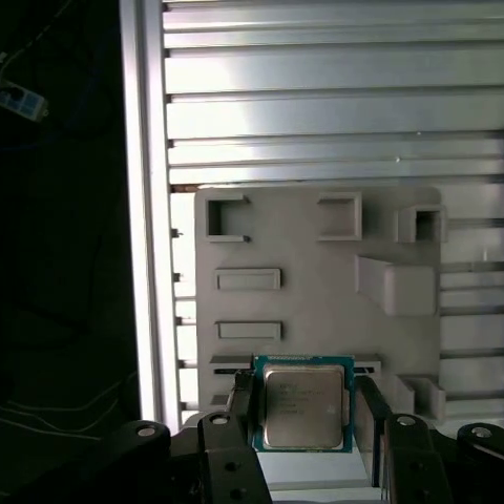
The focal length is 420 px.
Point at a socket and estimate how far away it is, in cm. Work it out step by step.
Pixel: (30, 105)
Opposite edges: (0, 106), (11, 82)
Apparent span = √((11 − 0)² + (106 − 82)²) = 26 px
Actual span ≈ 7.8 cm
Depth = focal length × actual span ÷ apparent span = 420 × 7.8 ÷ 26 = 126.0 cm
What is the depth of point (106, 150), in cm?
118.5
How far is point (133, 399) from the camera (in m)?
1.230
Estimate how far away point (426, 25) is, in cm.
36.4
